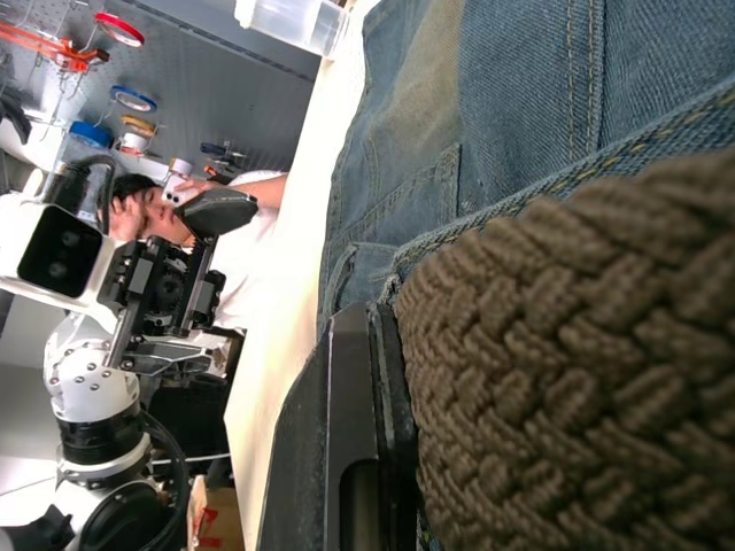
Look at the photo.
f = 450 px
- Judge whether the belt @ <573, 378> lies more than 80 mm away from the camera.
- No
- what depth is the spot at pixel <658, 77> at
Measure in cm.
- 11.0 cm, roughly.
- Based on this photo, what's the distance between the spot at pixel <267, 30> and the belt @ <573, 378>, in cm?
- Straight line: 64.7 cm.
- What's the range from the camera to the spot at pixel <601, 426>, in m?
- The camera is 0.047 m from the spot at pixel <601, 426>.
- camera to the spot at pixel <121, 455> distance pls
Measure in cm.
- 32.8 cm from the camera.
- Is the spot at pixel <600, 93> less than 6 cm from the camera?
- No
